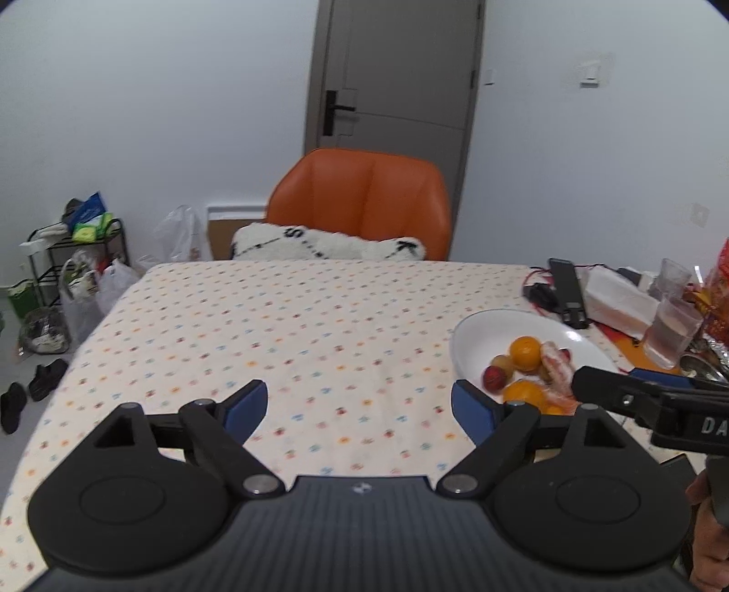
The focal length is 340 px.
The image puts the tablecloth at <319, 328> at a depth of 0.384 m.
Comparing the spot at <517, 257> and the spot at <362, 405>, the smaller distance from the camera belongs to the spot at <362, 405>.
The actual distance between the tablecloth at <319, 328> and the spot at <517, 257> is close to 1.229 m.
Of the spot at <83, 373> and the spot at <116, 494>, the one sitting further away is the spot at <83, 373>.
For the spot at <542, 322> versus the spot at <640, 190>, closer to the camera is the spot at <542, 322>.
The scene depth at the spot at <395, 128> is 1.550 m.
